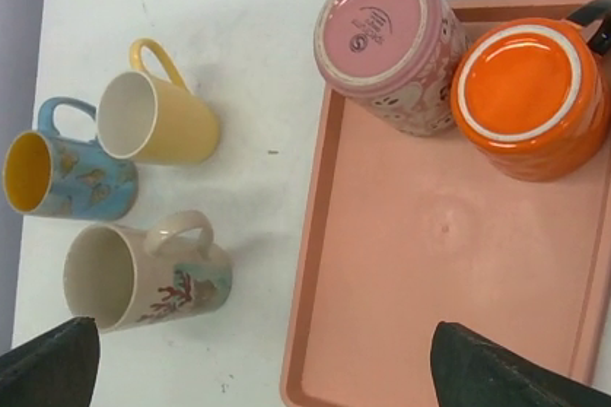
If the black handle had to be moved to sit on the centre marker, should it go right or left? left
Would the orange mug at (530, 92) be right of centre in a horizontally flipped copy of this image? no
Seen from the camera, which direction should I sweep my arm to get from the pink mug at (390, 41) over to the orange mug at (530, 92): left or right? right
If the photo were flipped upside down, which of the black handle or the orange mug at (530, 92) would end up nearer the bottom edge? the black handle
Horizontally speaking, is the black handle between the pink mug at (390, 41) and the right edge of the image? yes
